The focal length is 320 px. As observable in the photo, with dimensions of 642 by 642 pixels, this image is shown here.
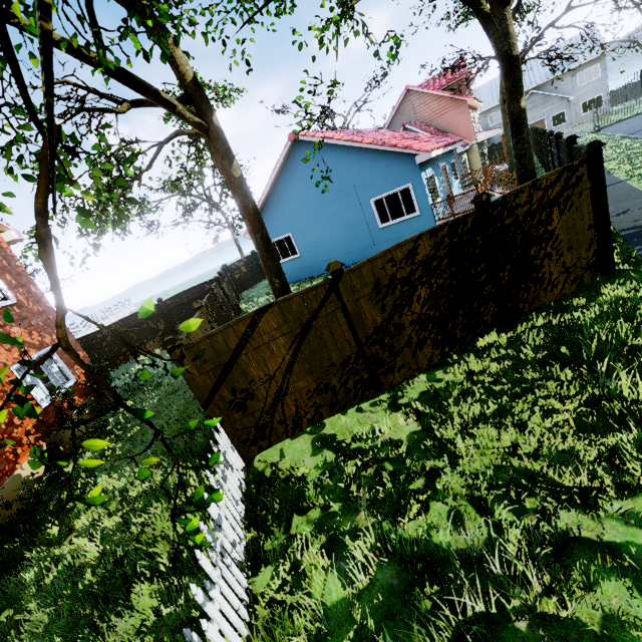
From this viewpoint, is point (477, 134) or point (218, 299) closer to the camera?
point (218, 299)

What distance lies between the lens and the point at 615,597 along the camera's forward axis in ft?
7.84

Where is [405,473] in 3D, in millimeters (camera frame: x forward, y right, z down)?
(4039, 1067, 1925)

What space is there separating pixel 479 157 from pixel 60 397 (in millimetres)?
31820

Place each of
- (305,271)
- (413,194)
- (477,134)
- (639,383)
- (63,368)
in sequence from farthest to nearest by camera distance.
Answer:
(477,134) > (305,271) > (413,194) > (63,368) > (639,383)

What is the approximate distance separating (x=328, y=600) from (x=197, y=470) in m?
3.57

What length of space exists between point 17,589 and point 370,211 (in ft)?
51.4

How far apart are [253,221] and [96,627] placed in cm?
744

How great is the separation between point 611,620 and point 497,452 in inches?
66.9

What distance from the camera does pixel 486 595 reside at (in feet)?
8.32

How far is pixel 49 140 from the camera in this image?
1.20 meters

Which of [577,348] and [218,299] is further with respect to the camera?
[218,299]

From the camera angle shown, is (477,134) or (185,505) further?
(477,134)

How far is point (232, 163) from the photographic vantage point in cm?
746

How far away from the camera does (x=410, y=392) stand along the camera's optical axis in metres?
5.89

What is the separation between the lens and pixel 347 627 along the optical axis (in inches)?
115

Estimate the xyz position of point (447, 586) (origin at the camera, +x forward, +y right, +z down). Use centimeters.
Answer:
(290, 115, 240)

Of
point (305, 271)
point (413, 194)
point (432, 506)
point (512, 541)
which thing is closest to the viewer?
point (512, 541)

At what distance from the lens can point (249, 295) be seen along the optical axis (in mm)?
21656

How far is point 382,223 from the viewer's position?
15406mm

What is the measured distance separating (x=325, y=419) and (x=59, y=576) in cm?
433

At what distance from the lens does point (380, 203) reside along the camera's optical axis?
15000 millimetres

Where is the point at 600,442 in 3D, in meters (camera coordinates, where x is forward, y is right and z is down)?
(3.62, 3.15, 1.37)
